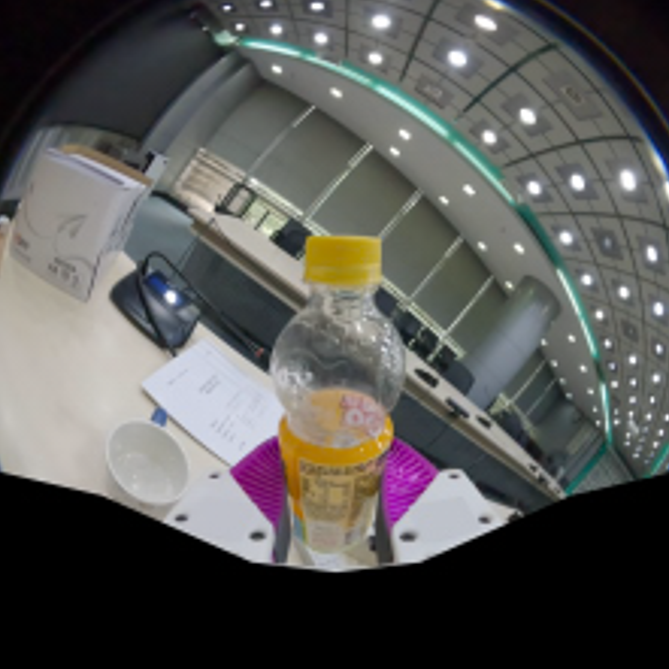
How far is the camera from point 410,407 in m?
1.95

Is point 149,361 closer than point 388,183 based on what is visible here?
Yes

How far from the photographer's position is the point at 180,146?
2945mm

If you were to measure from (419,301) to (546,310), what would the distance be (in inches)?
112.81

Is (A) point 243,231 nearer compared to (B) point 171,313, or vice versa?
(B) point 171,313

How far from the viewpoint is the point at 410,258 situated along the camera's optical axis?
5.24m

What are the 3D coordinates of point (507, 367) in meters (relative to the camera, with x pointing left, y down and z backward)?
(-2.878, 0.562, -3.714)

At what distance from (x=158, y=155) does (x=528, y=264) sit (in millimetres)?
6097

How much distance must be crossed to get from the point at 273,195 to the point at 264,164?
0.65 meters

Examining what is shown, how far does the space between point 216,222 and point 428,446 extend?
2493 mm

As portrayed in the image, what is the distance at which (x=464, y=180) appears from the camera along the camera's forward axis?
2943 mm

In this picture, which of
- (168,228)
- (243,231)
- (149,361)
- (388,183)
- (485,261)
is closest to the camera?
(149,361)

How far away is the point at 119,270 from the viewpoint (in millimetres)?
447

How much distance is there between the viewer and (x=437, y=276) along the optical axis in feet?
17.93

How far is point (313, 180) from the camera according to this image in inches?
170.32

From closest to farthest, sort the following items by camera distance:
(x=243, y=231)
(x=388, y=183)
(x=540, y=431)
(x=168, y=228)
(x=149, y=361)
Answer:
(x=149, y=361)
(x=243, y=231)
(x=168, y=228)
(x=388, y=183)
(x=540, y=431)

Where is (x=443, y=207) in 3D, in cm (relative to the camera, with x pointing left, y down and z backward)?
(-215.6, -251.6, -449.0)

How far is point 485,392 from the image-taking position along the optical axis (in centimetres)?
383.7

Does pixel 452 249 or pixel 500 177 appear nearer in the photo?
pixel 500 177

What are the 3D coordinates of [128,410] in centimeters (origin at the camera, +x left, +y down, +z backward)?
(27.8, 10.3, -26.2)

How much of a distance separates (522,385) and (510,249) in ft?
18.07

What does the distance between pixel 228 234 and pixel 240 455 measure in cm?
145.9

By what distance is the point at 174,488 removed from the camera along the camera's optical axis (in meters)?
0.21
